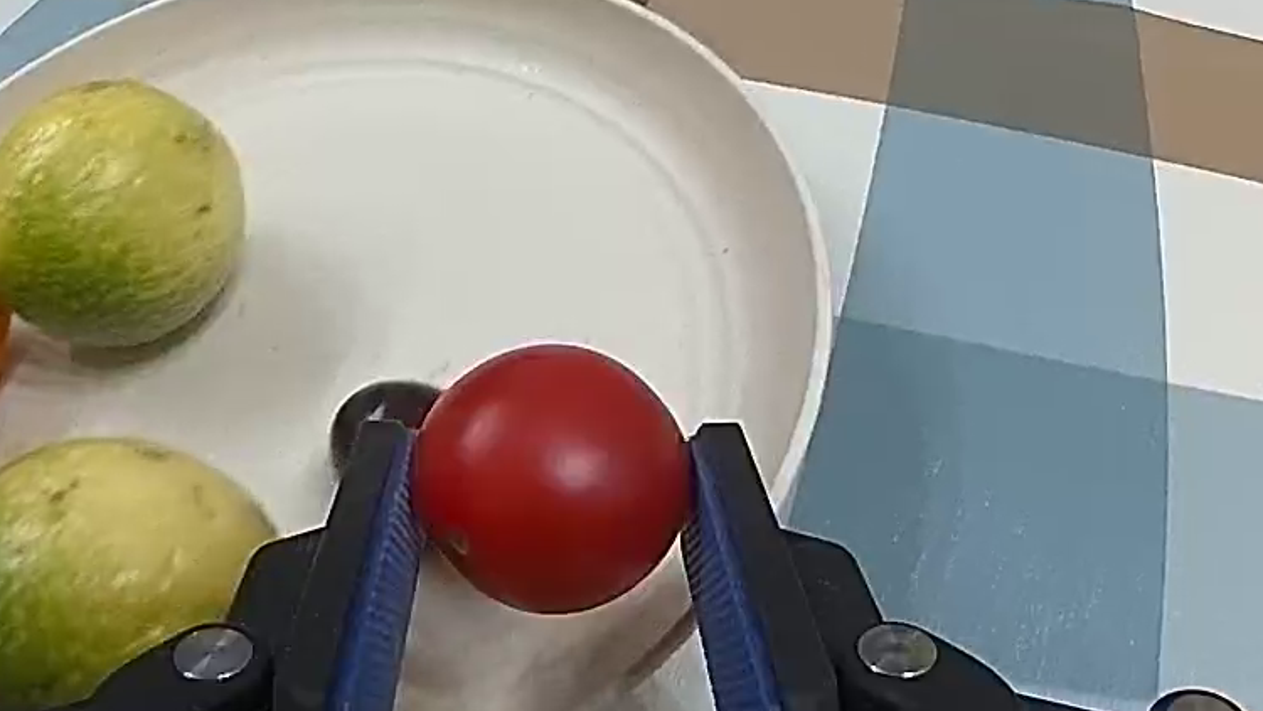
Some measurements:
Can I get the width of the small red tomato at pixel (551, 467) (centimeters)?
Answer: 3.0
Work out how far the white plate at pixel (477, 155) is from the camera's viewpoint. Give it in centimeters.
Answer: 21.8
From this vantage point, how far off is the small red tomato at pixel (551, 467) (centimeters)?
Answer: 10.5
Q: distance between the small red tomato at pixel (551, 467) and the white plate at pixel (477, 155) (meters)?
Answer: 0.120
